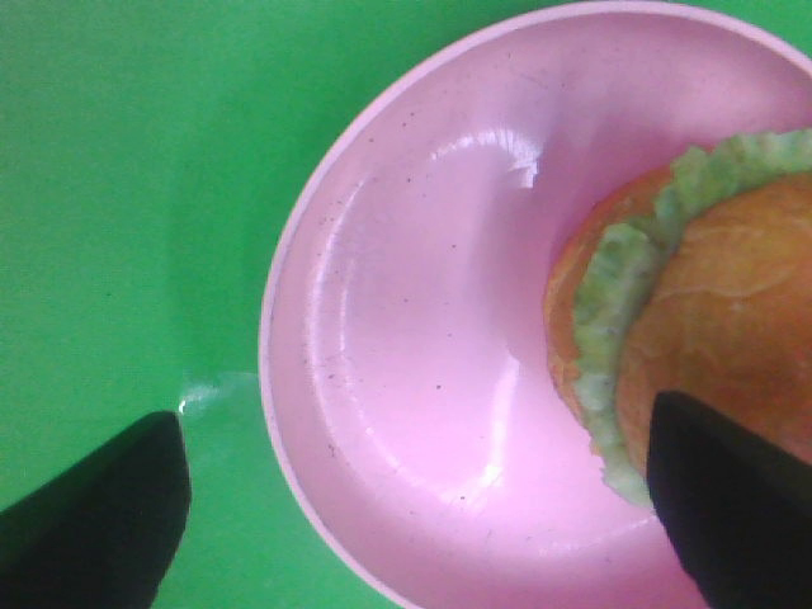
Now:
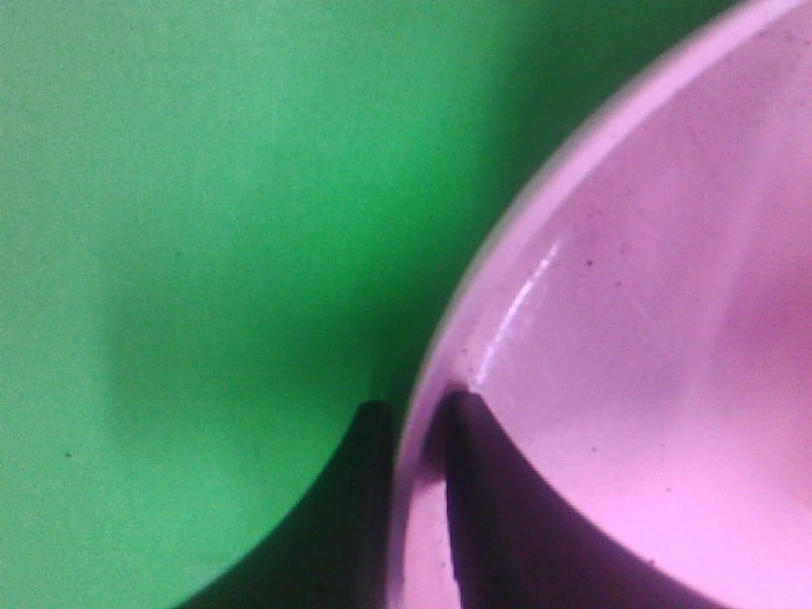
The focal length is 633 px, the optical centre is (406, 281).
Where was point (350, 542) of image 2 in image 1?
on the gripper
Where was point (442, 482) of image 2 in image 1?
on the gripper
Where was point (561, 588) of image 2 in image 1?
on the gripper
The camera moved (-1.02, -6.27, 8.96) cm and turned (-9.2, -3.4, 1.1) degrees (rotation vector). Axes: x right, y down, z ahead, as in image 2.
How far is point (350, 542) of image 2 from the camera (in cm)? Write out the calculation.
In image 1: it moves with the camera, so can't triangulate
Estimated depth ≈ 7.3 cm
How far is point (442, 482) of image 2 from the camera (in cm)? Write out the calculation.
In image 1: it moves with the camera, so can't triangulate
Estimated depth ≈ 9.6 cm
